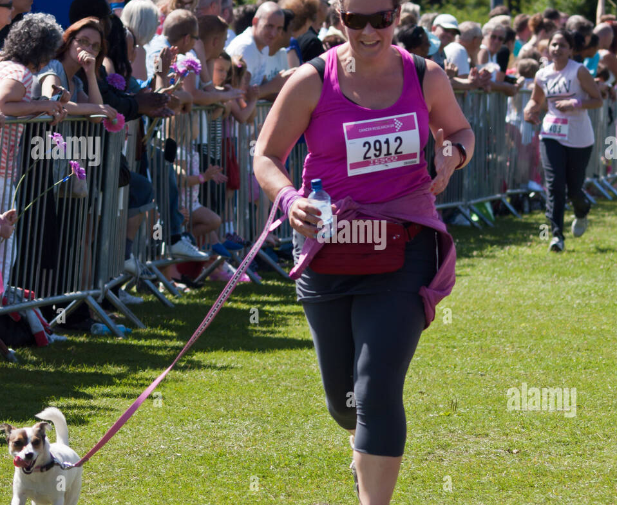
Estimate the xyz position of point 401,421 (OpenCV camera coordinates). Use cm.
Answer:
(33, 60, 850)

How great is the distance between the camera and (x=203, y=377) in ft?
47.3

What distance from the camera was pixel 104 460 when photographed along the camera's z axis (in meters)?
11.1

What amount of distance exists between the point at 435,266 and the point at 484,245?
17499 mm

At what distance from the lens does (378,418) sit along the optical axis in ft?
27.5

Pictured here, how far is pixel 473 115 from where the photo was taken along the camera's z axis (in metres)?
28.7

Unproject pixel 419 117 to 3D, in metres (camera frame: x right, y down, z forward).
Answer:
(0.41, -0.49, 8.69)

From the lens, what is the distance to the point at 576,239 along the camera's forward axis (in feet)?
88.7

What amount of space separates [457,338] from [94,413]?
15.8ft

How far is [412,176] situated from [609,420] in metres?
4.06

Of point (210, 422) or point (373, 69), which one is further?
point (210, 422)

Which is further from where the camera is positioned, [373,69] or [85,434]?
[85,434]

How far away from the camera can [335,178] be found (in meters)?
8.63

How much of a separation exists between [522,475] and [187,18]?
365 inches

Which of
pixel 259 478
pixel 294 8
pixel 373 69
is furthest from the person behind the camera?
pixel 294 8

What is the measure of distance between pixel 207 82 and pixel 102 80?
10.4ft

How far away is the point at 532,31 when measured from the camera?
35370 millimetres

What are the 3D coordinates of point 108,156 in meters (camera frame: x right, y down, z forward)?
(-1.39, -0.67, 16.64)

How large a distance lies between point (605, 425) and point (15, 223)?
4.33 metres

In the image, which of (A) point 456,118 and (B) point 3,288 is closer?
(A) point 456,118

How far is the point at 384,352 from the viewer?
837cm

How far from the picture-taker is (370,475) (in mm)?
8420

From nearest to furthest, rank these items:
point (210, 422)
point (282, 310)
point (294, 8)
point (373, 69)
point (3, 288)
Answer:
point (373, 69), point (210, 422), point (3, 288), point (282, 310), point (294, 8)
